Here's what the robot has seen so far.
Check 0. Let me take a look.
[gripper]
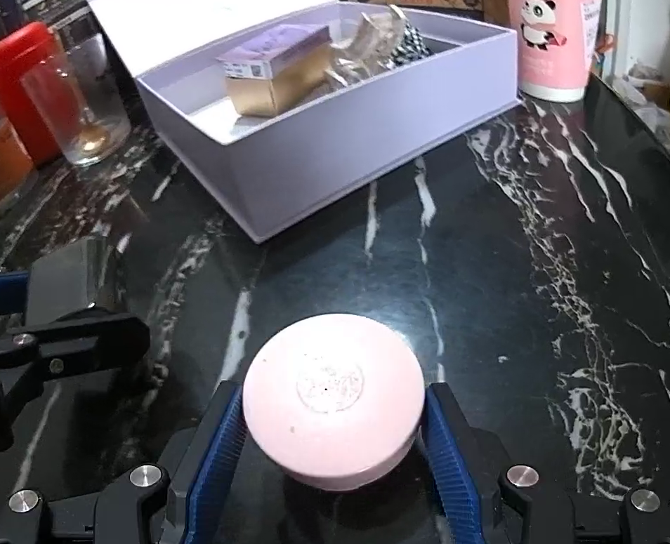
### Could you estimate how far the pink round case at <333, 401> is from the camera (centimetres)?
10.8

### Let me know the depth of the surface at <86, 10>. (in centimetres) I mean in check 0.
39.6

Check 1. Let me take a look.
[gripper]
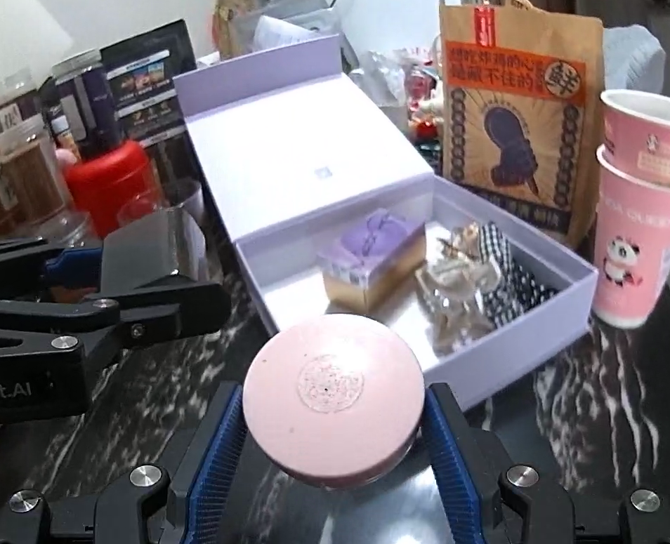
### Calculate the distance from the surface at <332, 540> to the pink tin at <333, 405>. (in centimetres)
15.9

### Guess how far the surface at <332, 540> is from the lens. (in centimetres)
21.4

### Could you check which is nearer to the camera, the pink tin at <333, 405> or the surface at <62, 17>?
pink tin at <333, 405>

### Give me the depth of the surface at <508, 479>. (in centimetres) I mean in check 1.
7.6

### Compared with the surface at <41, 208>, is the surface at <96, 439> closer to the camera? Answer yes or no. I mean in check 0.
Yes

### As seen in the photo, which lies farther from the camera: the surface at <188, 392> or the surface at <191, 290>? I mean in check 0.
surface at <191, 290>

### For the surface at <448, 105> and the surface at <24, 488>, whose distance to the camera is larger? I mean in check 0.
surface at <448, 105>

